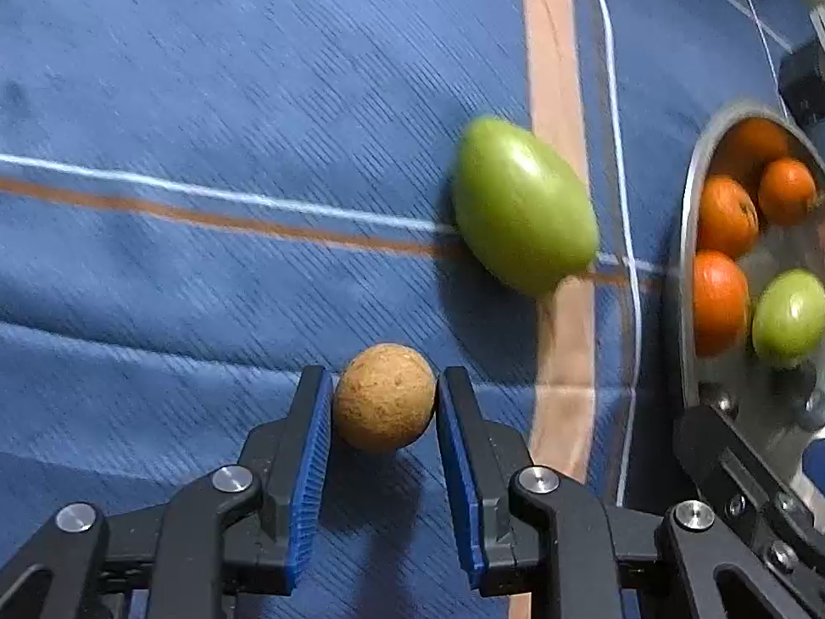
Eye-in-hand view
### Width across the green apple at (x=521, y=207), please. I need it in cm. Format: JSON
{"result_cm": 5.0}

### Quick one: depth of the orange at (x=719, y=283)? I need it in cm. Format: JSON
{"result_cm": 15.7}

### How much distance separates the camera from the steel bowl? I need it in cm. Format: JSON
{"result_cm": 20.2}

